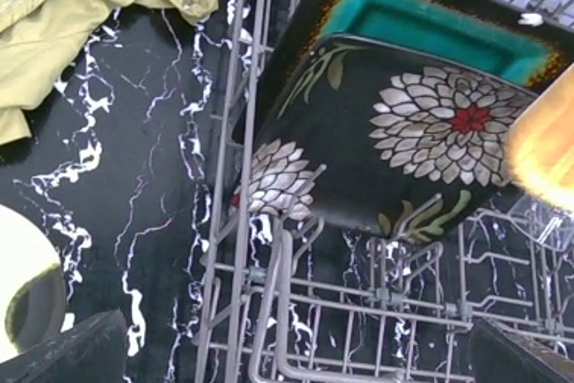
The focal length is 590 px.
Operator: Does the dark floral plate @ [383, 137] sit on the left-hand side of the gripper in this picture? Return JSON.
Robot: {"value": false}
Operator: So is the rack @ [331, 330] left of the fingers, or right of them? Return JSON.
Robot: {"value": "right"}
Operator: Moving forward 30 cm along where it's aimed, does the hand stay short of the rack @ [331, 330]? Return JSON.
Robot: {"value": false}
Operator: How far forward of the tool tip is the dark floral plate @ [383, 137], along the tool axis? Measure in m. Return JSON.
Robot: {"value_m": 0.259}
